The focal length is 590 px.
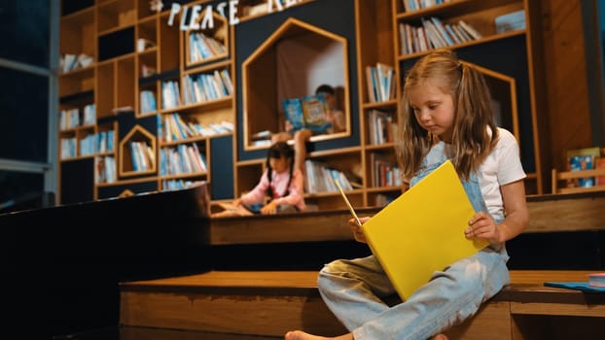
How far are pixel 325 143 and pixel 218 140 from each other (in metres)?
1.10

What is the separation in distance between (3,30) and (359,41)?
4.20 meters

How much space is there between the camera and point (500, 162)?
1670 millimetres

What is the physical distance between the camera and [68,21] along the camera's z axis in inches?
268

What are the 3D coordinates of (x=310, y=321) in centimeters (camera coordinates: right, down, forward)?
(3, 51, 203)

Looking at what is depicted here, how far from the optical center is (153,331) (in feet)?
8.04

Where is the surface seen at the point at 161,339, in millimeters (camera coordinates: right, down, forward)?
(-534, 645, 2260)

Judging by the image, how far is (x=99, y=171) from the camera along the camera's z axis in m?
6.09

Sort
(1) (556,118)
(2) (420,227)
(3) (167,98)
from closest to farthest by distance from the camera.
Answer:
(2) (420,227), (1) (556,118), (3) (167,98)

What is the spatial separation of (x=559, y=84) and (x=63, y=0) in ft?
18.2

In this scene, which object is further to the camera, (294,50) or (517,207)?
(294,50)

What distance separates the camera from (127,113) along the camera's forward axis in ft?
19.6

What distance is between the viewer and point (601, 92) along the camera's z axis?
12.3 ft

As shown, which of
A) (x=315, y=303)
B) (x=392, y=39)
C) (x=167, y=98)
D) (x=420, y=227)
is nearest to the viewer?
(x=420, y=227)

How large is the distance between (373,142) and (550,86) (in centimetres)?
125

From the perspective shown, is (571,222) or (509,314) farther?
(571,222)

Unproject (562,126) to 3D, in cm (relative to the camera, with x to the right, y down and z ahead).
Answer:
(170, -28, 388)

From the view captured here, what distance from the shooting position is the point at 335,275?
1805 millimetres

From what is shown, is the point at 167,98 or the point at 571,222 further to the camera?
the point at 167,98

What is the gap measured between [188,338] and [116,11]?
5.08 m

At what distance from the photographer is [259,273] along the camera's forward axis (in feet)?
9.32

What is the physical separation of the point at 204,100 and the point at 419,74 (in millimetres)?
3860

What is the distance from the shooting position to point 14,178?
20.9 feet
